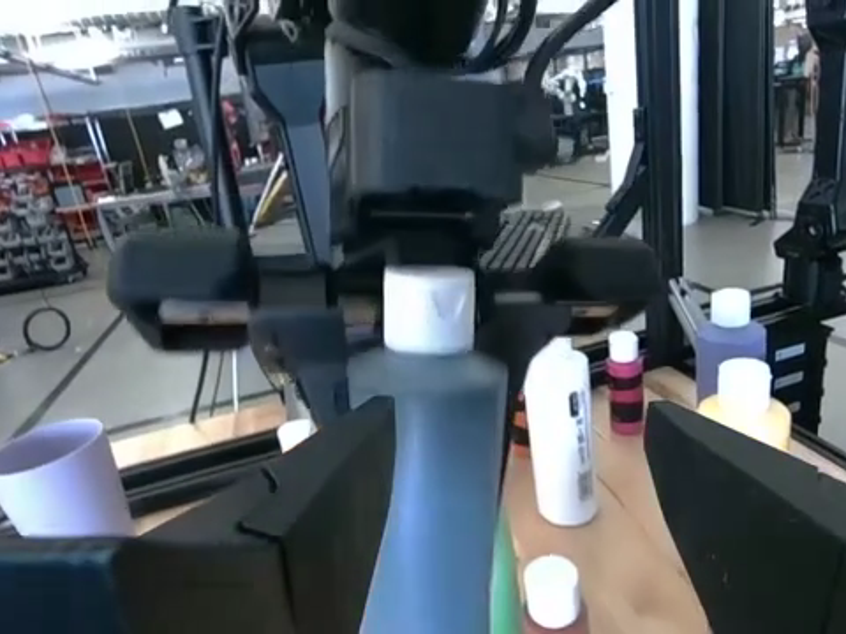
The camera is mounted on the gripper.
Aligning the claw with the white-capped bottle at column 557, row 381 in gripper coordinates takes 5.1 centimetres right and 12.4 centimetres down.
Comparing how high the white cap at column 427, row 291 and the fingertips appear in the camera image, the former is higher.
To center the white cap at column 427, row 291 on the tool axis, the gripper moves 2.2 centimetres left and 0.9 centimetres up.
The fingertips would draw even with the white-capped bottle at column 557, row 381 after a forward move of 27.4 centimetres.
